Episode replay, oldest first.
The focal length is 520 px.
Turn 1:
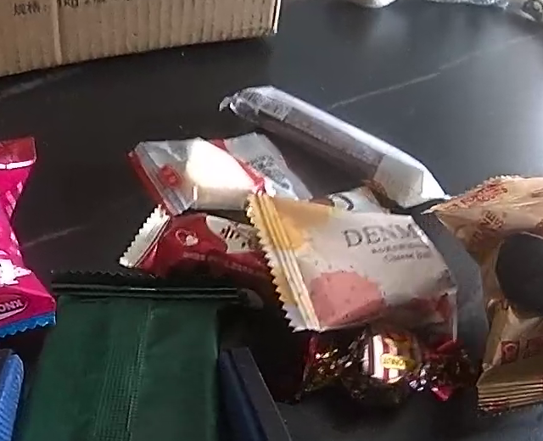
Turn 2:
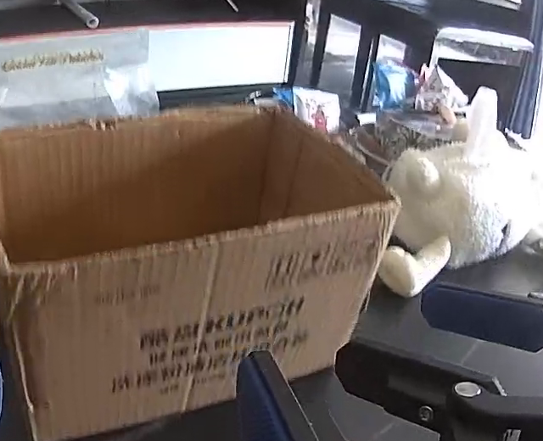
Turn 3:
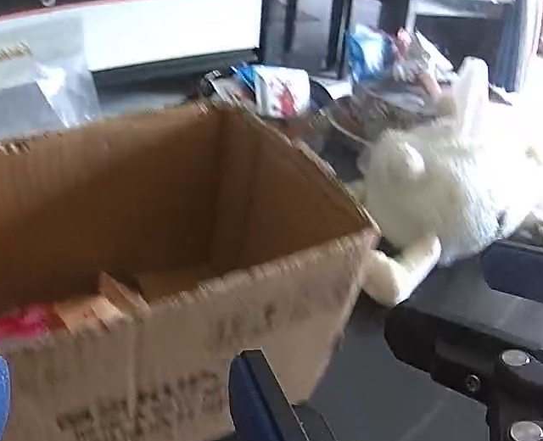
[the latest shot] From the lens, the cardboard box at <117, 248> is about 35.5 cm away.
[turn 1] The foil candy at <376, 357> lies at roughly 13.6 cm from the camera.
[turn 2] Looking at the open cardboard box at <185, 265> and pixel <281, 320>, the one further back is pixel <281, 320>.
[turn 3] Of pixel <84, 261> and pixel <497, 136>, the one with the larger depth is pixel <497, 136>.
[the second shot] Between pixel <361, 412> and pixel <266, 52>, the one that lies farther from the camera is pixel <266, 52>.
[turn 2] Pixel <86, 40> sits 46.4 cm from the camera.
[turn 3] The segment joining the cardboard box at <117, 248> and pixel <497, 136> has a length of 38.9 cm.
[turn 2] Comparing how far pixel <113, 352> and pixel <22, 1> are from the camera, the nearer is pixel <113, 352>.
